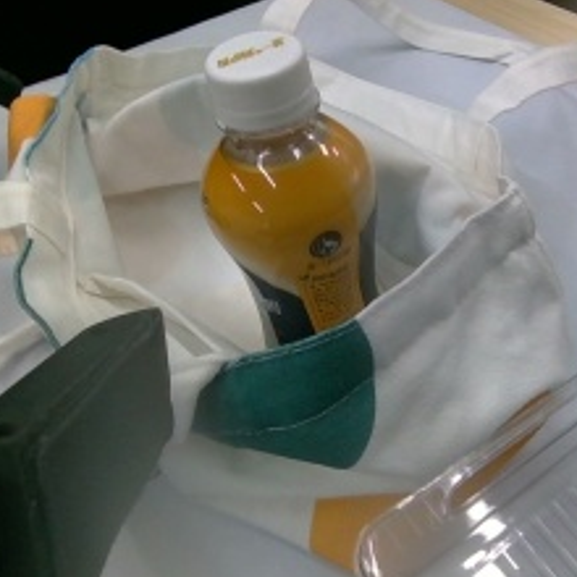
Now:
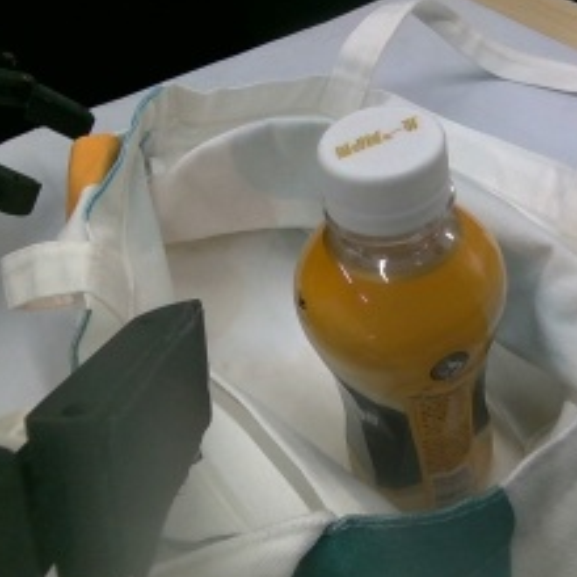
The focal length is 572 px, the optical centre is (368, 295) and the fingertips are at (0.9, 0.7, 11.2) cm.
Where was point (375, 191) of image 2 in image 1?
[248, 91]
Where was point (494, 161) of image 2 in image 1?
[401, 113]
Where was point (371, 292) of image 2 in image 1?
[256, 183]
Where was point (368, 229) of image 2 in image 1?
[245, 125]
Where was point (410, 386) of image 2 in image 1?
[297, 266]
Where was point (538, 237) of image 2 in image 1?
[420, 161]
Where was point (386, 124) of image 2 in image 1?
[259, 42]
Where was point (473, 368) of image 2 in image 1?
[349, 251]
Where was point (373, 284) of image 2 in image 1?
[257, 176]
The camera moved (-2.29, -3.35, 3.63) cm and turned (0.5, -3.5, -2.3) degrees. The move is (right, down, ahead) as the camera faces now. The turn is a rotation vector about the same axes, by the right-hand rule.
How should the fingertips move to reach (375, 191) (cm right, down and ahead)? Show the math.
Match in image 1: (248, 91)
Lens distortion: small
With the camera's turn undone = (248, 91) rotated by (-0.5, 3.5, 2.3) degrees = (292, 95)
Disparity in y = 95 - 191 = -96 px
Pixels from centre = 95 - 295 = -200 px
Depth = (focal length * move down - pixels from centre * move ahead) / disparity = (572 * (-3.35) - (-200) * 3.63) / (-96) = (-1916.2 - (-726)) / (-96) = -1190.2 / (-96) = 12.4 cm
Right of the camera = (x - centre x) * depth / focal length = (375 - 368) * 12.4 / 572 = 0.2 cm
Down from the camera = (y - centre y) * depth / focal length = (191 - 295) * 12.4 / 572 = -2.3 cm
From the fingertips = (right, down, depth) - fingertips = (0.2, -2.3, 12.4) - (0.9, 0.7, 11.2) = (-0.7, -3.0, 1.2) cm
Between the fingers? no
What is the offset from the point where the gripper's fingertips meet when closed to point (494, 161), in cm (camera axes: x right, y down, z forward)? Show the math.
Match in image 1: (401, 113)
Lens distortion: small
With the camera's turn undone = (401, 113) rotated by (-0.5, 3.5, 2.3) degrees = (443, 120)
Disparity in x = 443 - 494 = -51 px
Pixels from centre = 443 - 368 = 75 px
Depth = (focal length * move right - pixels from centre * move ahead) / disparity = (572 * (-2.29) - 75 * 3.63) / (-51) = (-1309.88 - 272.25) / (-51) = -1582.13 / (-51) = 31.0 cm
Right of the camera = (x - centre x) * depth / focal length = (494 - 368) * 31.0 / 572 = 6.8 cm
Down from the camera = (y - centre y) * depth / focal length = (161 - 295) * 31.0 / 572 = -7.3 cm
From the fingertips = (right, down, depth) - fingertips = (6.8, -7.3, 31.0) - (0.9, 0.7, 11.2) = (5.9, -8.0, 19.8) cm
Between the fingers? no
